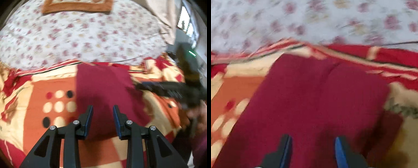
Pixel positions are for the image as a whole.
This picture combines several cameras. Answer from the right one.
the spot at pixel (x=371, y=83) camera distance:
8.2 inches
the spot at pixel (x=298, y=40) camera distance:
14.5 inches
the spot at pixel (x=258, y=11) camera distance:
15.2 inches
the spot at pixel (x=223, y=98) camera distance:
14.3 inches
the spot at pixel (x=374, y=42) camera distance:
12.1 inches
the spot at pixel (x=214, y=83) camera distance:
16.5 inches
